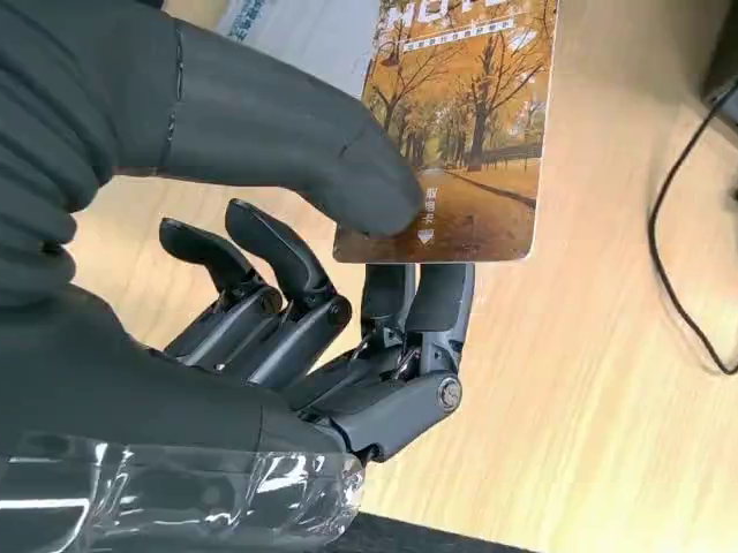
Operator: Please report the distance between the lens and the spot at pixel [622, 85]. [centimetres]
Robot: About 34.0cm.
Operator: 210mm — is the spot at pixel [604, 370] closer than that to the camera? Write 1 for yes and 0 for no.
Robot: 0
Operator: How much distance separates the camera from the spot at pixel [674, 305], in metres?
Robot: About 0.369m.
